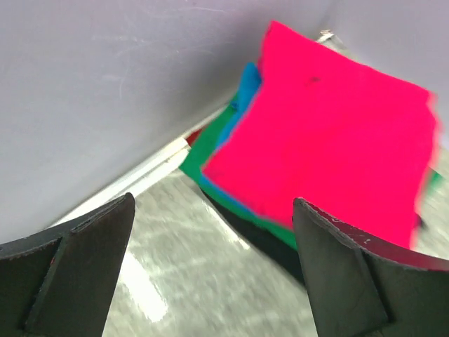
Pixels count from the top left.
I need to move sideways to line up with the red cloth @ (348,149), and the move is 13.7 cm right.
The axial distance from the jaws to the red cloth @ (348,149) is 12.3 cm.
